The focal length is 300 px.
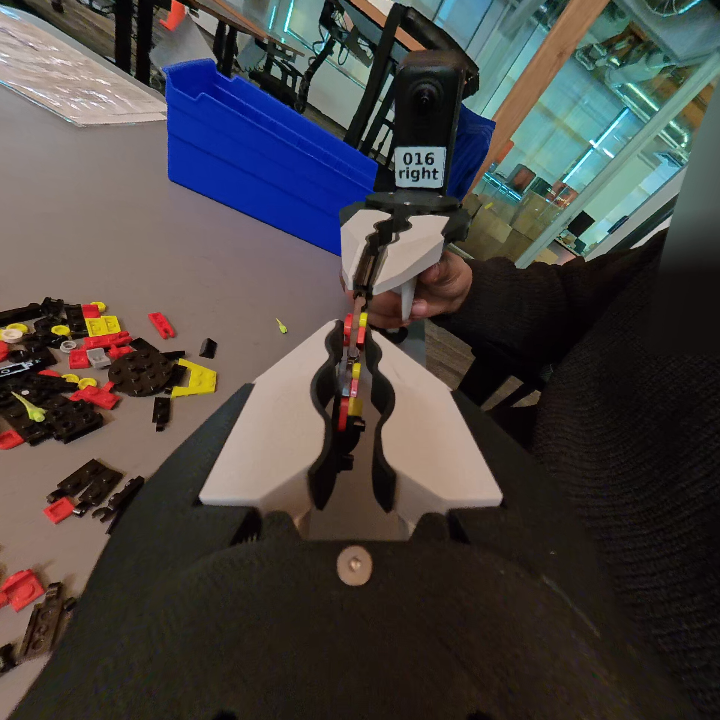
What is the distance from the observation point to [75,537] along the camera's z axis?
0.428ft

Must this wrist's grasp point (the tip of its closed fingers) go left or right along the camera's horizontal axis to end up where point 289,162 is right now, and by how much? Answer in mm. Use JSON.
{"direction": "left", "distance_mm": 82}

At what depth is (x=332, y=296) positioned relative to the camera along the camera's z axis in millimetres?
368

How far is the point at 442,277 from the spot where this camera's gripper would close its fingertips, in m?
0.130

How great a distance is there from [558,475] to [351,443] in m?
0.166

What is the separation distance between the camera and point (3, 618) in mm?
108

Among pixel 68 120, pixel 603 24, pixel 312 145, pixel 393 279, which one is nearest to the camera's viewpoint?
pixel 393 279

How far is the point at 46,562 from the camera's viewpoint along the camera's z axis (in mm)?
122

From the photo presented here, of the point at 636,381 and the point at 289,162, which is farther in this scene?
the point at 289,162

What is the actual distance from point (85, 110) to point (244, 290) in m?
0.328

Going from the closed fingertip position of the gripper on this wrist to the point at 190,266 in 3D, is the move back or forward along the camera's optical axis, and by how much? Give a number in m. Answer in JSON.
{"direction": "forward", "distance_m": 0.127}

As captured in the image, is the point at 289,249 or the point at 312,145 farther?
the point at 312,145

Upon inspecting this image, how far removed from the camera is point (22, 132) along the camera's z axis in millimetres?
285

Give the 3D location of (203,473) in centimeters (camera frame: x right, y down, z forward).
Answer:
(-3.6, 2.6, 6.9)

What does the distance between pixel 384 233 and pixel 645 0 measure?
4.516 meters

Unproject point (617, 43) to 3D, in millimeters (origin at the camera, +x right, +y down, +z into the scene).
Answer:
(3106, -3827, 3650)

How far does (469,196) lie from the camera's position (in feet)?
13.020

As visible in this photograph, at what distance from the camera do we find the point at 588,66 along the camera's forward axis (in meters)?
4.092

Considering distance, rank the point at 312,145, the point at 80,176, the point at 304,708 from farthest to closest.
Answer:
the point at 312,145, the point at 80,176, the point at 304,708

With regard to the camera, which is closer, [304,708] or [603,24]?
[304,708]

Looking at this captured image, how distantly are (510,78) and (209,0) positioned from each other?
4110mm

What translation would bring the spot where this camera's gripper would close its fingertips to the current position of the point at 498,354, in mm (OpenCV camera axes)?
(169, 7, 217)

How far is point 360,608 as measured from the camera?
4.5cm

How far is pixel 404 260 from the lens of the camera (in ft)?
0.506

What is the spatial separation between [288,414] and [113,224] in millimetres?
299

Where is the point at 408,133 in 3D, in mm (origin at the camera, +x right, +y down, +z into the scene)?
(36, -166, 222)

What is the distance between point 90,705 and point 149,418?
0.165m
